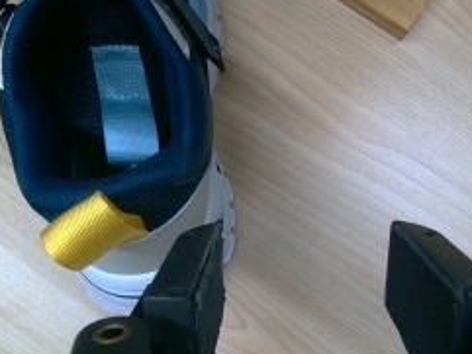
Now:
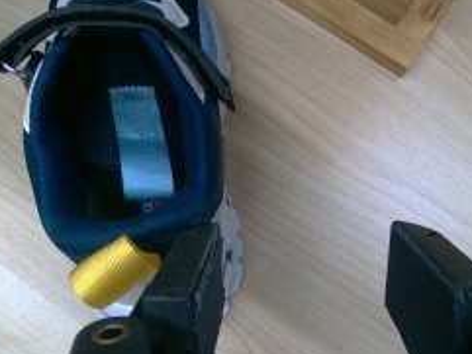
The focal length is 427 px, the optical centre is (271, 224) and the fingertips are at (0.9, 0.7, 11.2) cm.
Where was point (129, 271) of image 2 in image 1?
[105, 231]
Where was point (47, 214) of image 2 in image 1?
[24, 174]
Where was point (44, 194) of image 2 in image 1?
[20, 155]
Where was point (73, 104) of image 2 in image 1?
[52, 62]
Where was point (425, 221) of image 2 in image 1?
[425, 192]
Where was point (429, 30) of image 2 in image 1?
out of view
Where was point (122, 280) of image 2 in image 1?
[98, 241]
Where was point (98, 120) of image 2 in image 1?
[80, 80]
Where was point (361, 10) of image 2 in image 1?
out of view
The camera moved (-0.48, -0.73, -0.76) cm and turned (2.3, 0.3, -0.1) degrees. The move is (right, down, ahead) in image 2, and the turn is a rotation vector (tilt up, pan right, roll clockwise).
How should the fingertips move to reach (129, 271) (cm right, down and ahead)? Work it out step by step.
Match in image 1: (105, 231)
Lens distortion: small
Corrected for the turn = (105, 231) rotated by (-2.3, -0.3, 0.1) degrees = (102, 248)
Disparity in x = 102 - 129 = -27 px
Pixels from centre = 102 - 271 = -169 px
Depth = (focal length * move right - pixels from centre * move ahead) / disparity = (427 * (-0.48) - (-169) * (-0.76)) / (-27) = (-204.96 - 128.44) / (-27) = -333.4 / (-27) = 12.3 cm
Right of the camera = (x - centre x) * depth / focal length = (129 - 271) * 12.3 / 427 = -4.1 cm
Down from the camera = (y - centre y) * depth / focal length = (271 - 224) * 12.3 / 427 = 1.4 cm
From the fingertips = (right, down, depth) - fingertips = (-4.1, 1.4, 12.3) - (0.9, 0.7, 11.2) = (-5.0, 0.7, 1.1) cm
Is that point where the fingertips would close? maybe
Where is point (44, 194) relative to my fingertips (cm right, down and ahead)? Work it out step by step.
Match in image 1: (20, 155)
Lens distortion: small
Corrected for the turn = (20, 155) rotated by (-2.3, -0.3, 0.1) degrees = (19, 172)
Disparity in x = 19 - 44 = -25 px
Pixels from centre = 19 - 271 = -252 px
Depth = (focal length * move right - pixels from centre * move ahead) / disparity = (427 * (-0.48) - (-252) * (-0.76)) / (-25) = (-204.96 - 191.52) / (-25) = -396.48 / (-25) = 15.9 cm
Right of the camera = (x - centre x) * depth / focal length = (44 - 271) * 15.9 / 427 = -8.5 cm
Down from the camera = (y - centre y) * depth / focal length = (194 - 224) * 15.9 / 427 = -1.1 cm
From the fingertips = (right, down, depth) - fingertips = (-8.5, -1.1, 15.9) - (0.9, 0.7, 11.2) = (-9.4, -1.8, 4.7) cm
Is that point where the fingertips would close? no
